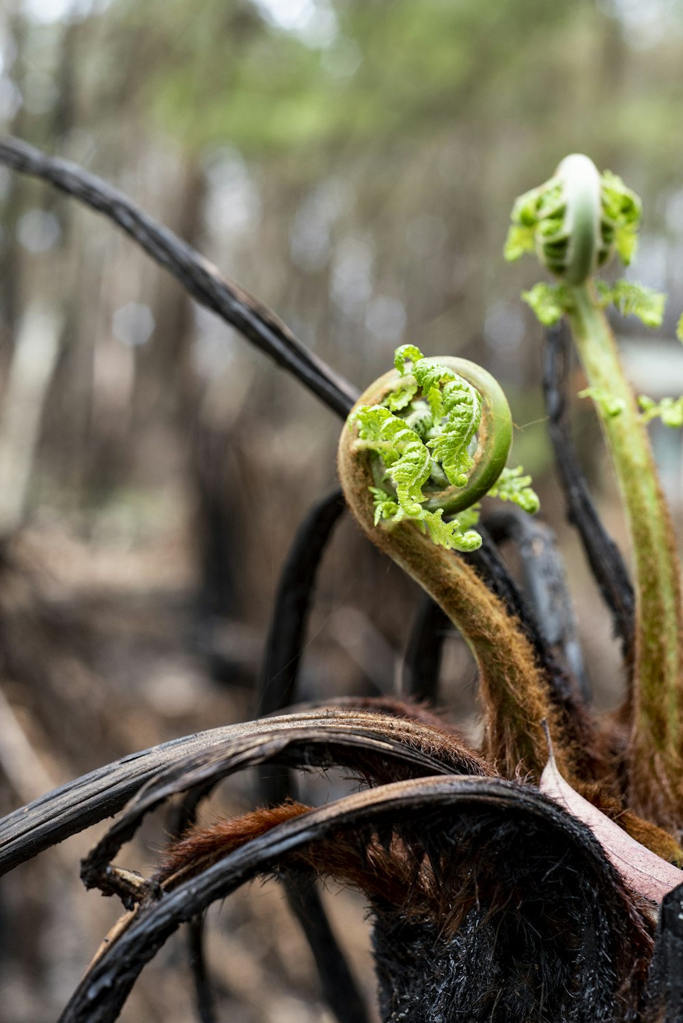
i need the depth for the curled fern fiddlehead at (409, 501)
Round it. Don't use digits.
Ten inches

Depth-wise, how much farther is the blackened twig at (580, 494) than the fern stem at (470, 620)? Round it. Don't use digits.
Four inches

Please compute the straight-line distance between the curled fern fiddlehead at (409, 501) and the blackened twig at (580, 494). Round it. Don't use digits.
Five inches

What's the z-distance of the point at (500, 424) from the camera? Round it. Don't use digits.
Eleven inches

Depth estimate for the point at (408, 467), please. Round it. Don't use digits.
Ten inches

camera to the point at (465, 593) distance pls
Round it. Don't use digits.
Eleven inches

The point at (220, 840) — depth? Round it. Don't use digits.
Ten inches

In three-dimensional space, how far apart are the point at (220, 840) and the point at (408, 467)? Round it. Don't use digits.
Four inches

